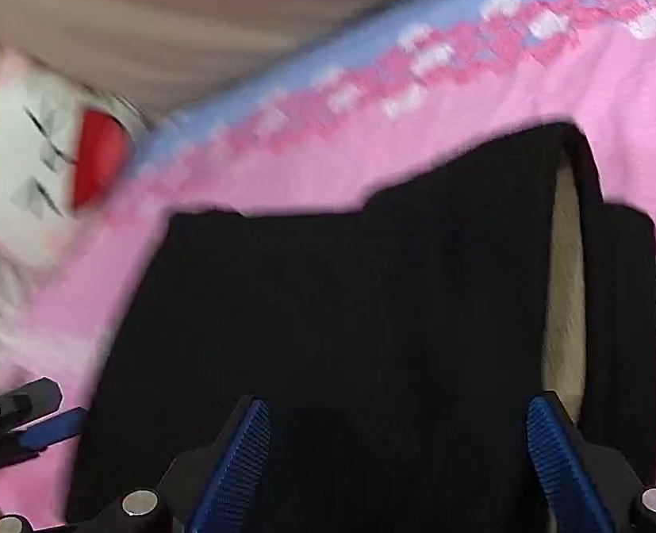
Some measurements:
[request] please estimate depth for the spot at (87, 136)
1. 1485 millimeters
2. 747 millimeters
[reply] 2
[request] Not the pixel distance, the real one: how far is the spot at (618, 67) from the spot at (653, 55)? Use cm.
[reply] 2.3 centimeters
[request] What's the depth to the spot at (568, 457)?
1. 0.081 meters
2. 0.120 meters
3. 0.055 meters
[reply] 1
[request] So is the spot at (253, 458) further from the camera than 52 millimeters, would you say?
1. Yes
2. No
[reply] 1
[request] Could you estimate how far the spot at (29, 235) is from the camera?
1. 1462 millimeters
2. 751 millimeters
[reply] 2
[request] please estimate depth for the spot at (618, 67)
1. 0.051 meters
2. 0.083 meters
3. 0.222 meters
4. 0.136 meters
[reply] 3
